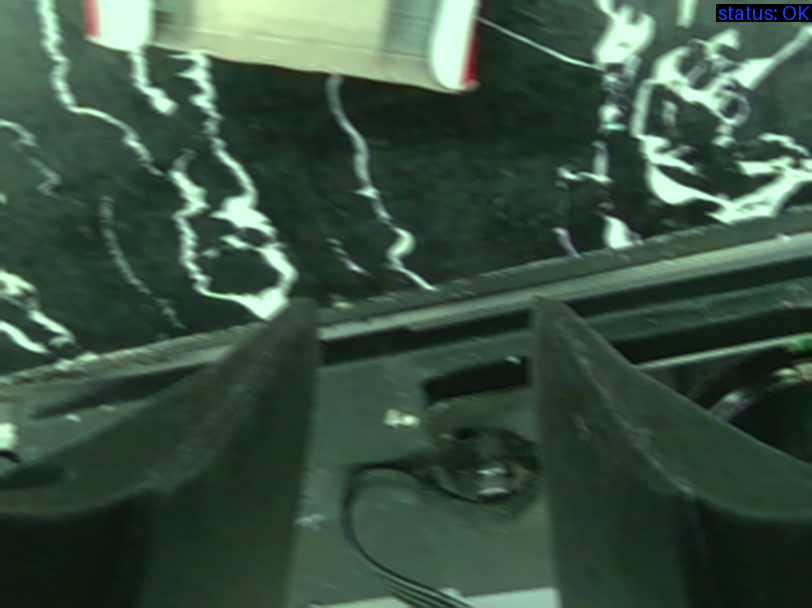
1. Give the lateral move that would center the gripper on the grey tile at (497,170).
1.5 cm to the right.
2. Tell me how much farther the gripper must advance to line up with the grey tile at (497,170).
About 4.3 cm.
